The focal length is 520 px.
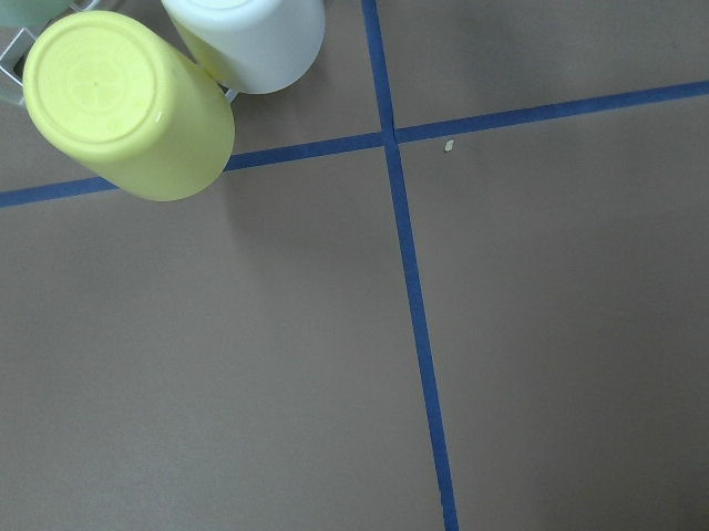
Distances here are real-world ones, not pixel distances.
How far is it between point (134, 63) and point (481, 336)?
0.272 m

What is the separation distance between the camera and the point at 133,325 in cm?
35.5

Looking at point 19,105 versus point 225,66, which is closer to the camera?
point 225,66

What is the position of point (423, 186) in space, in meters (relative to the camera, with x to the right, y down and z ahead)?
(0.047, -0.057, 0.356)

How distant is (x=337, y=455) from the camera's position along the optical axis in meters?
0.364

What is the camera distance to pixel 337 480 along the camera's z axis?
36.5cm

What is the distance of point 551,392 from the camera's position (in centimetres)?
36.6

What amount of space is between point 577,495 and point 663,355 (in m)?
0.117

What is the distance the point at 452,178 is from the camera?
35.6cm

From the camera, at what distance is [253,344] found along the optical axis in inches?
14.11

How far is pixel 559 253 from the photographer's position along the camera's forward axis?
0.361 meters

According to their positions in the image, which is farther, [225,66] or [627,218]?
[627,218]

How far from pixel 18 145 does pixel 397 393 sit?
30.9 centimetres

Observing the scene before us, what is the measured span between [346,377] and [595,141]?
23.9 cm

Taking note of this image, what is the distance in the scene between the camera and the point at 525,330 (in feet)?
1.192

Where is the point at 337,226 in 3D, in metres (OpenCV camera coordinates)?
(-0.012, -0.029, 0.356)

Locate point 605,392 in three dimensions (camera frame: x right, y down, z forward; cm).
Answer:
(17.9, 8.8, 36.7)

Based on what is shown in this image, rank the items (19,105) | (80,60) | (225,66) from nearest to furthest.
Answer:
(80,60) → (225,66) → (19,105)

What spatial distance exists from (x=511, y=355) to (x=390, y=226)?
4.93 inches

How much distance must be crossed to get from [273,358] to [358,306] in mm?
70

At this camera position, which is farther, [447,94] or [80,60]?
[447,94]

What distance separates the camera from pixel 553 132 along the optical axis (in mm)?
356

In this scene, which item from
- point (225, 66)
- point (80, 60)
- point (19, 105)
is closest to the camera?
point (80, 60)
